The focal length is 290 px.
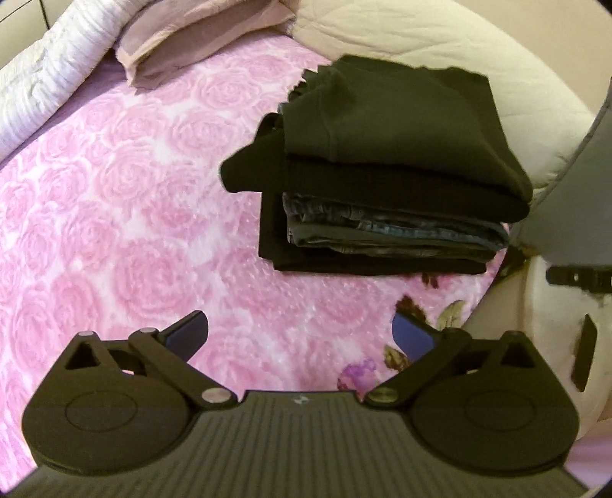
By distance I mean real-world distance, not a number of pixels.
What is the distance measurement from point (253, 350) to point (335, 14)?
702mm

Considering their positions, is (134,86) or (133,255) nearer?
(133,255)

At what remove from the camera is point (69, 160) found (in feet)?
1.36

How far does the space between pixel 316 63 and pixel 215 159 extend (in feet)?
1.21

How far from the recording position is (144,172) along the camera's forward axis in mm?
425

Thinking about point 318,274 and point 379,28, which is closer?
point 318,274

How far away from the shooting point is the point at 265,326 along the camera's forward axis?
1.128 feet

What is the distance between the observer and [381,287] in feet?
1.24

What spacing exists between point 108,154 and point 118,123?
0.09m

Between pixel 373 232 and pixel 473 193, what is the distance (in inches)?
5.04

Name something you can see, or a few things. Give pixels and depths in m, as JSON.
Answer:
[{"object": "top dark garment", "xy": [402, 126], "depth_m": 0.253}, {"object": "pillow", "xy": [183, 41], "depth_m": 0.496}]

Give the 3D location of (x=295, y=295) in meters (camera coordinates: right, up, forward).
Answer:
(-0.007, -0.067, 0.365)

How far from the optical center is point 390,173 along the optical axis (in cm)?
25.8

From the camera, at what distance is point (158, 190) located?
41.3 centimetres

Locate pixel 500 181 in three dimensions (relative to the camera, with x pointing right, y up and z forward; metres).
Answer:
(0.232, 0.072, 0.267)

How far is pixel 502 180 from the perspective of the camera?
266mm

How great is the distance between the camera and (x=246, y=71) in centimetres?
55.7
